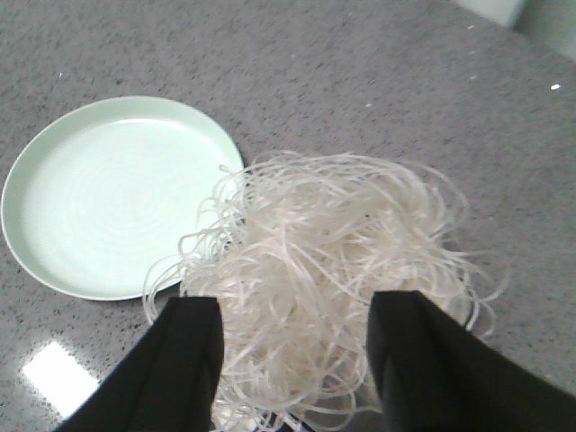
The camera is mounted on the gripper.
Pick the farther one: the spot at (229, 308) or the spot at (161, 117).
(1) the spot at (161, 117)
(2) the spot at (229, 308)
1
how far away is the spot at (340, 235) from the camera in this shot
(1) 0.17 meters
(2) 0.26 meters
2
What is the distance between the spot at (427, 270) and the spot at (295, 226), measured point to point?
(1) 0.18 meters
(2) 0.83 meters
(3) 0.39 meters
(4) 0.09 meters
4
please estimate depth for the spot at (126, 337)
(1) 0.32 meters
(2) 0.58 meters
1
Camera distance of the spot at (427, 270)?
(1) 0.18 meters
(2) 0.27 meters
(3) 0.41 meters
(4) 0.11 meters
2
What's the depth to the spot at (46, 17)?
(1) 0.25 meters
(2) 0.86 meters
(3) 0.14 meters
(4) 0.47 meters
4
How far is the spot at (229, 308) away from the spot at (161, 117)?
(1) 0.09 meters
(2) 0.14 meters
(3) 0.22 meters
3
